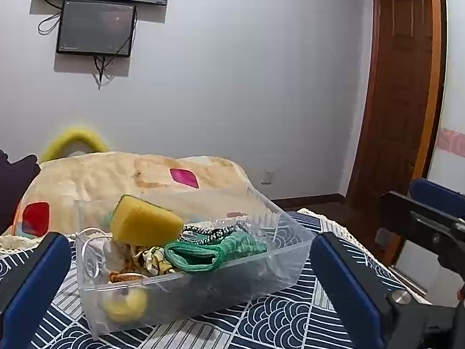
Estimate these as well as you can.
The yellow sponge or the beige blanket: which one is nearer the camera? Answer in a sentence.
The yellow sponge is nearer the lens.
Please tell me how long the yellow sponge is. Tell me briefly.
Maybe 6.6 centimetres.
